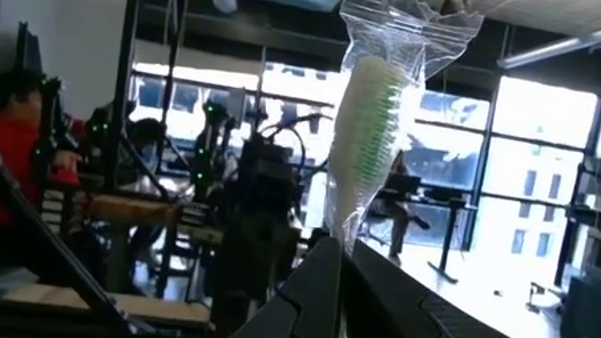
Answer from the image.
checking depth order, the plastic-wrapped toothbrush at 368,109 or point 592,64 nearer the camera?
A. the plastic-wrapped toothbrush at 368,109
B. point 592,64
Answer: A
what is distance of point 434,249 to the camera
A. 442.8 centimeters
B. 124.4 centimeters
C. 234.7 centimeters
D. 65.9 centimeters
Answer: A
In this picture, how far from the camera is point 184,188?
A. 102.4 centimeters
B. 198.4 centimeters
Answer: B
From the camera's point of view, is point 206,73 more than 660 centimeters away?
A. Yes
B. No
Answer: B
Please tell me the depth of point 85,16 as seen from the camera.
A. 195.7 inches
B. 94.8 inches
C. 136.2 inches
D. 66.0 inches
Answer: C
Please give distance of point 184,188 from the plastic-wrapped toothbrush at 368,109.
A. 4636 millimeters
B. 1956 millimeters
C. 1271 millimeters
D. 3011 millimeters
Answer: B
